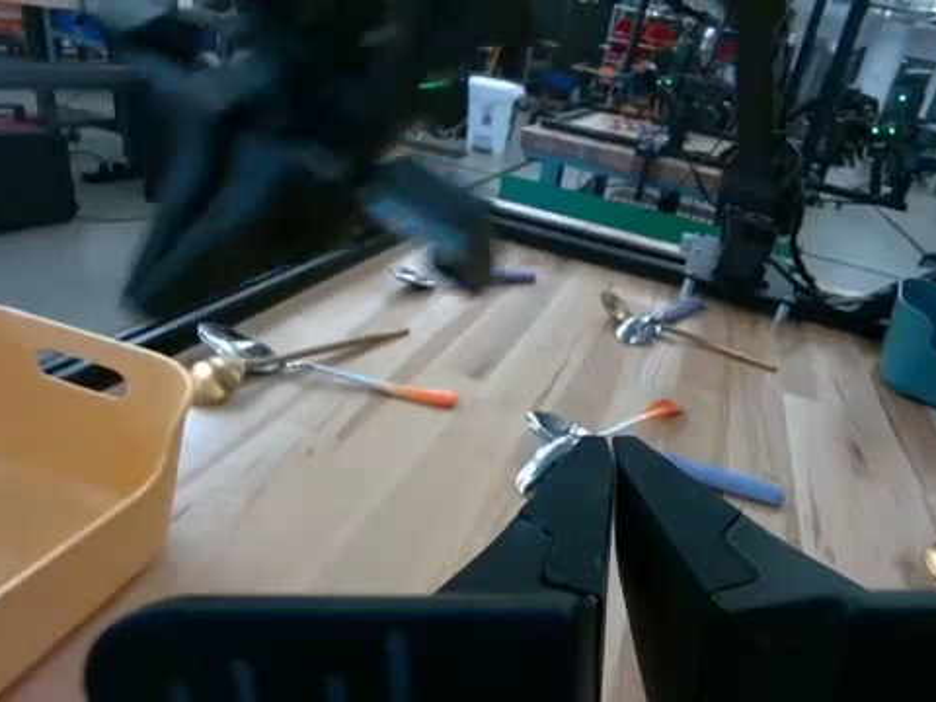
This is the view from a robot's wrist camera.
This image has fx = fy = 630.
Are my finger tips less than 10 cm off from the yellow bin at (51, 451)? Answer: no
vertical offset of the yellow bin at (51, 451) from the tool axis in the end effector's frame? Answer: 8.6 cm down
